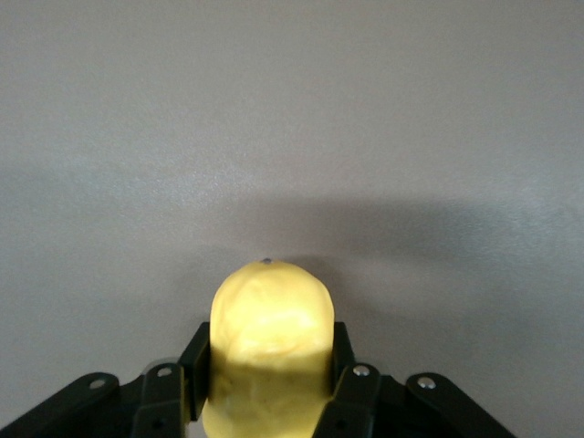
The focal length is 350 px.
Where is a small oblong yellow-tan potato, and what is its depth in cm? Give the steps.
Pixel: (272, 312)
Opposite edges: (211, 347), (330, 353)
Span in pixels = √((330 - 211)² + (353 - 347)²) = 119 px
Real span ≈ 4.4 cm
Depth = focal length × real span / span in pixels = 350 × 4.4 / 119 = 12.9 cm
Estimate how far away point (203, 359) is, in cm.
13.3
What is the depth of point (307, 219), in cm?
16.7
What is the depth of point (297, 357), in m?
0.125
